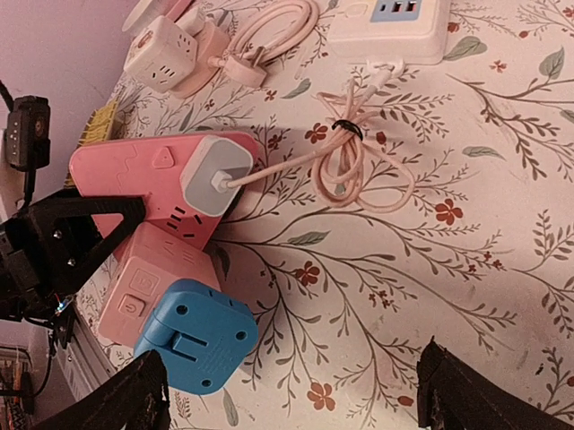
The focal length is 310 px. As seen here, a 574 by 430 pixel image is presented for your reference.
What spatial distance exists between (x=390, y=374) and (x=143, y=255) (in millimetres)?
143

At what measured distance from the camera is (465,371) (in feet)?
0.23

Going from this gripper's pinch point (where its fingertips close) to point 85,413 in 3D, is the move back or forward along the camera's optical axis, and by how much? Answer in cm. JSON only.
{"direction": "back", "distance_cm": 4.1}

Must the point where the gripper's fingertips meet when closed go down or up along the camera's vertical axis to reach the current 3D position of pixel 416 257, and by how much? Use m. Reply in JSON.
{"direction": "up", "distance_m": 0.029}

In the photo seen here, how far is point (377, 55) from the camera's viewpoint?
0.595 ft

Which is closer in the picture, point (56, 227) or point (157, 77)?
point (56, 227)

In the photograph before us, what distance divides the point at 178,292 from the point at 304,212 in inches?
3.65

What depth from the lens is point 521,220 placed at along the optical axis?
0.12 meters

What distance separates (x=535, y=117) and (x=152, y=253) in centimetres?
22.8

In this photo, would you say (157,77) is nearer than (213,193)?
No

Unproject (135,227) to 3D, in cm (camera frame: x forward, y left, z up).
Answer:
(18.9, 10.3, -0.9)

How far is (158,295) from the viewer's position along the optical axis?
150mm

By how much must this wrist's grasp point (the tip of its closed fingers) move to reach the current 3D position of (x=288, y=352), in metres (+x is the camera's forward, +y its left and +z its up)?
(0.078, 0.002, -0.032)

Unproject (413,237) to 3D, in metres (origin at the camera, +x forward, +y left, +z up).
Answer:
(0.151, -0.065, -0.013)

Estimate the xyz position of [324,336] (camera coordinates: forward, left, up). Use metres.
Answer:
(0.162, -0.020, -0.070)

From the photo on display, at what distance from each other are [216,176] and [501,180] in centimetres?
15.2

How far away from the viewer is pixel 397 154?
0.556 ft

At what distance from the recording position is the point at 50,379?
1.247 feet

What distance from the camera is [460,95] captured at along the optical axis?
155 millimetres

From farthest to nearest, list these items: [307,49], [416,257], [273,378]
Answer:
1. [307,49]
2. [273,378]
3. [416,257]

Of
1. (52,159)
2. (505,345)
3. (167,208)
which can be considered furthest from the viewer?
(52,159)

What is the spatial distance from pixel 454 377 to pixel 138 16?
60.6cm

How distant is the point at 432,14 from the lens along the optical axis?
0.14 meters

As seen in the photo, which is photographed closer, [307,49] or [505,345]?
[505,345]

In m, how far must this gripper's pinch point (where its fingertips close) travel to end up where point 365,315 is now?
0.07

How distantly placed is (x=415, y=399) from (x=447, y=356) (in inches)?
2.74

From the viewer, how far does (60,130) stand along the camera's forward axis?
53.2 centimetres
